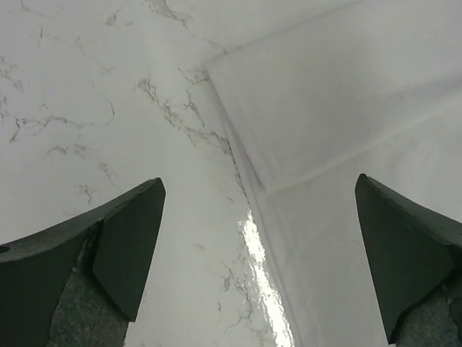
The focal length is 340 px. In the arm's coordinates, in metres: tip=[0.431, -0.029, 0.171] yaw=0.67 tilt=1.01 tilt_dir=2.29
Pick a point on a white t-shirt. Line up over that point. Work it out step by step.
White t-shirt: pixel (369, 98)
Where the gripper would land: (275, 187)
Offset right in the picture ≈ 0.086 m
Offset up in the picture ≈ 0.079 m
Picture right, in the arm's axes = (cos(yaw), sin(yaw)) = (cos(0.67), sin(0.67)) = (0.784, 0.621)
Picture up, in the arm's axes = (-sin(yaw), cos(yaw)) = (-0.621, 0.784)
Move = offset right · picture right + offset up · picture up = 0.086 · (0.784, 0.621) + 0.079 · (-0.621, 0.784) = (0.018, 0.115) m
Goal = tip + move = (0.431, -0.029) + (0.018, 0.115) = (0.449, 0.086) m
Length of the move = √(0.018² + 0.115²) = 0.116 m
Lined up before moving (within 0.02 m)? 0.116 ≥ 0.02, so no
